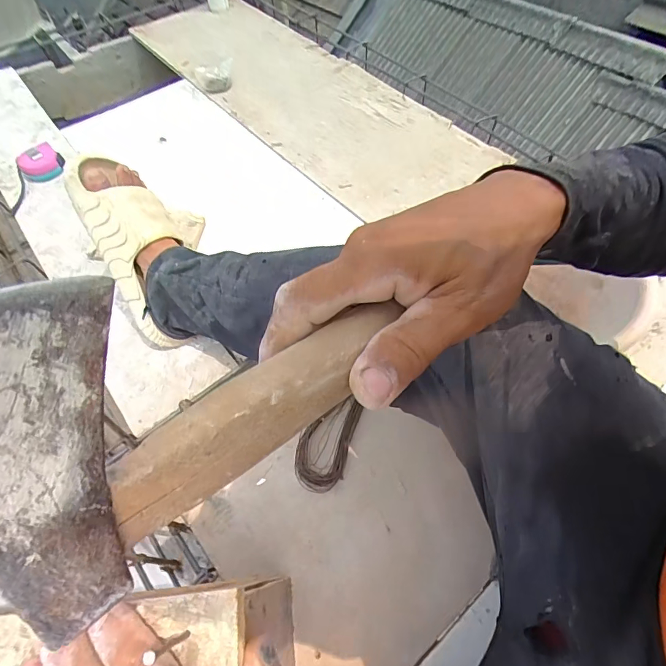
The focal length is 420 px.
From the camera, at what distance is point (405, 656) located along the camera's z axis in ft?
1.487

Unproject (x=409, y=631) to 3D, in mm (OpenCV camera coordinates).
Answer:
(86, 334, 468)

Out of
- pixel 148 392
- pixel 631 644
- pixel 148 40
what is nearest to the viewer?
pixel 631 644

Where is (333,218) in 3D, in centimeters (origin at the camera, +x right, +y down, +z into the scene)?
(0.1, -22.9, 84.7)

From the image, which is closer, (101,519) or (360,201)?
(101,519)

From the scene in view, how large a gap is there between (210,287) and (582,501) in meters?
0.467

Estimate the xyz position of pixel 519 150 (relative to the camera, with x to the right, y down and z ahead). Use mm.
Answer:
(402, -393, 904)

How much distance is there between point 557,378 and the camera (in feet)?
1.104

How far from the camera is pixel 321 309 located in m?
0.182

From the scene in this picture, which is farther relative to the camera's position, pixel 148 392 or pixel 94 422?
pixel 148 392

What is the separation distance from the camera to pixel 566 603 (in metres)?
0.330

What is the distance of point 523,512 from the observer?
340 mm

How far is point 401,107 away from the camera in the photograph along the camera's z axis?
38.82 inches

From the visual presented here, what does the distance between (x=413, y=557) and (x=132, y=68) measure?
165.3 centimetres

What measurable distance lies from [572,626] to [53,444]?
39.2cm

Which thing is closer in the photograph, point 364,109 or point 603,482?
point 603,482

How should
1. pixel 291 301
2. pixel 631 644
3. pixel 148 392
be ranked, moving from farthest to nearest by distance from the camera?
1. pixel 148 392
2. pixel 631 644
3. pixel 291 301

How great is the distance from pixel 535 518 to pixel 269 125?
966mm

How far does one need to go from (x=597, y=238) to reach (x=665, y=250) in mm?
68

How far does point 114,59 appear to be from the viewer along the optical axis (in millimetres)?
1387

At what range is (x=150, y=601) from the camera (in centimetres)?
21.3

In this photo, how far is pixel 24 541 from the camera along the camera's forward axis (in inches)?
4.21

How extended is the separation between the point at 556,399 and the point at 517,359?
4.7 cm
